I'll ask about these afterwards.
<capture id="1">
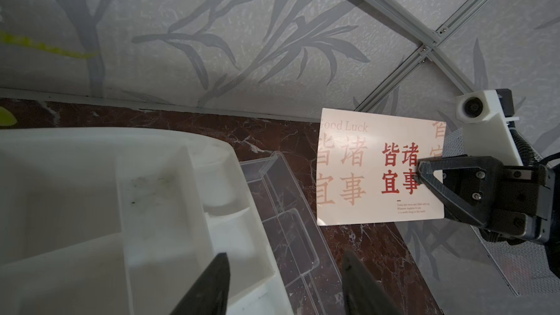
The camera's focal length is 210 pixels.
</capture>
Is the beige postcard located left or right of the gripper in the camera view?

Right.

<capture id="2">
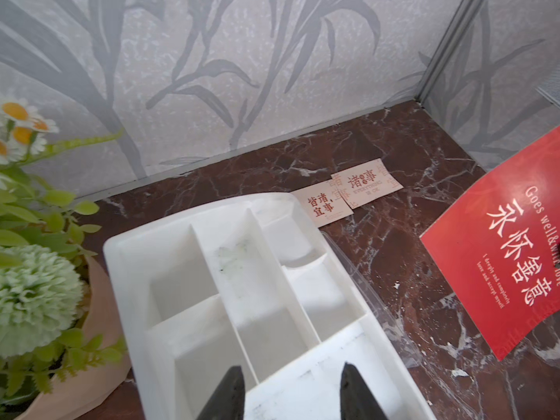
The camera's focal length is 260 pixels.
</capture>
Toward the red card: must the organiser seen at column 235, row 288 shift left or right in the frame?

Right.

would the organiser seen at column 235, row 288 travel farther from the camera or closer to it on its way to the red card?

Closer.

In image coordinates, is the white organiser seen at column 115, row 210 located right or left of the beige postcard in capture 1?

Left.

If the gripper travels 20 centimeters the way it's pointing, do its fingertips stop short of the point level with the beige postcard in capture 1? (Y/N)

N.

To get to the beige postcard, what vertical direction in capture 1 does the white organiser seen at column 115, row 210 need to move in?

Up.

